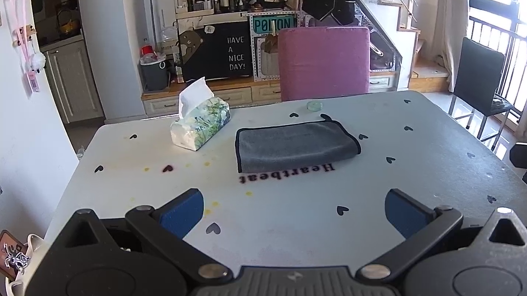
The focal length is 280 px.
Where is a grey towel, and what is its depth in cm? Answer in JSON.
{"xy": [289, 147], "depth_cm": 68.9}
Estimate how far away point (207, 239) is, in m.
0.458
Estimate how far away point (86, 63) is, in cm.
183.6
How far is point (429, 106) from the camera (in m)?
0.902
